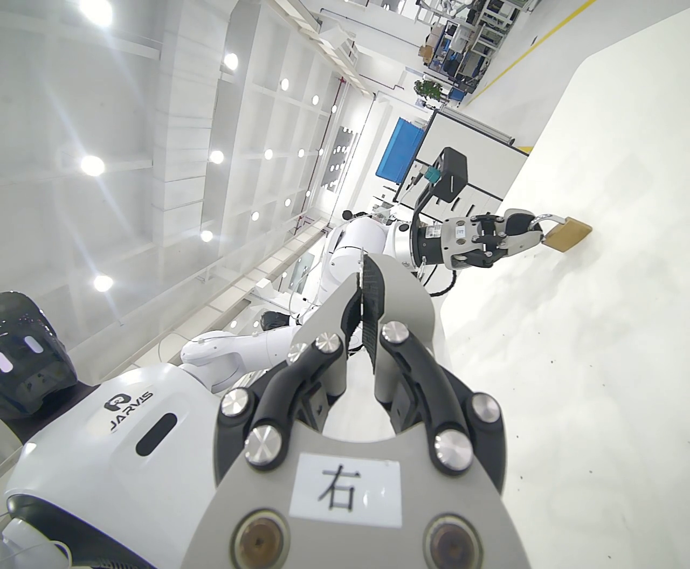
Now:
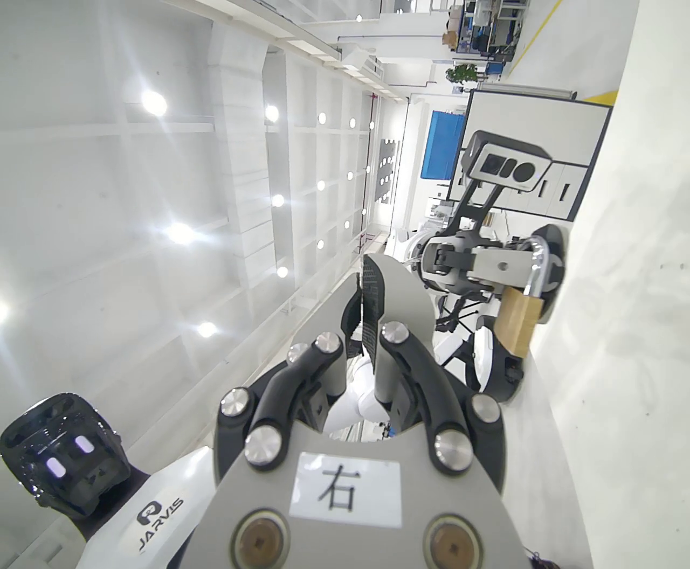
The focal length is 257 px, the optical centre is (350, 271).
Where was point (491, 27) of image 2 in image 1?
[464, 56]
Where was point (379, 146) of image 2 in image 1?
[336, 132]
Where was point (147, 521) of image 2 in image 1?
[117, 408]
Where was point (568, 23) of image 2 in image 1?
[523, 78]
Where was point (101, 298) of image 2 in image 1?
out of view
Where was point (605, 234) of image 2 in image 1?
hidden
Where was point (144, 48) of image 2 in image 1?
out of view
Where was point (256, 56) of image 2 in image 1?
out of view
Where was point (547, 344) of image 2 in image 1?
[448, 310]
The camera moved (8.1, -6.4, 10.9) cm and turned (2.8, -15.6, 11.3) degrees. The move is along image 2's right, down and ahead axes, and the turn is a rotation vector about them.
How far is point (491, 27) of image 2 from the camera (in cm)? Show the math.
Match in image 1: (464, 56)
Lens distortion: too large to triangulate
Depth by eye ~ 444.3 cm
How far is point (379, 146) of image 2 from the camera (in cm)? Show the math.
Match in image 1: (336, 132)
Lens distortion: small
Without the rotation = (336, 132) rotated by (-2.8, 15.6, -11.3) degrees = (380, 145)
Shift in x = 380 - 379 = 1 px, too small to triangulate
Depth by eye ~ 639.1 cm
